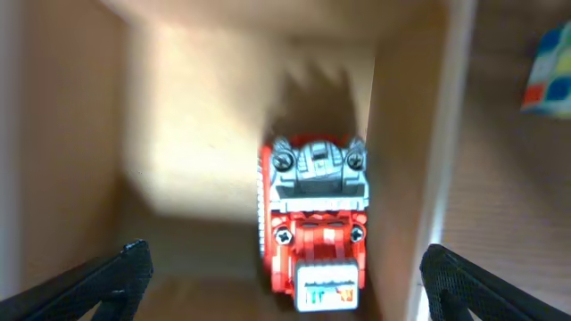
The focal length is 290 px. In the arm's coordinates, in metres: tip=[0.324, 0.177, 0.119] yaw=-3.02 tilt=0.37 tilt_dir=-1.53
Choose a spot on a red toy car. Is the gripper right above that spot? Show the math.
Red toy car: at (313, 241)
Going straight down, the gripper lands at: (279, 215)
Gap right in the image ≈ 0.019 m
Gap up in the image ≈ -0.013 m
Image right, in the arm's axes = (cos(yaw), sin(yaw)) = (cos(-3.02), sin(-3.02)) = (-0.993, -0.121)
Image up, in the arm's axes = (-sin(yaw), cos(yaw)) = (0.121, -0.993)
Move = gap right · image right + gap up · image up = 0.019 · (-0.993, -0.121) + (-0.013) · (0.121, -0.993) = (-0.020, 0.011) m
Goal = tip + move = (0.324, 0.177) + (-0.020, 0.011) = (0.304, 0.188) m
Length of the move = √((-0.020)² + 0.011²) = 0.023 m
Lined up (within 0.02 m)? 0.023 ≥ 0.02, so no
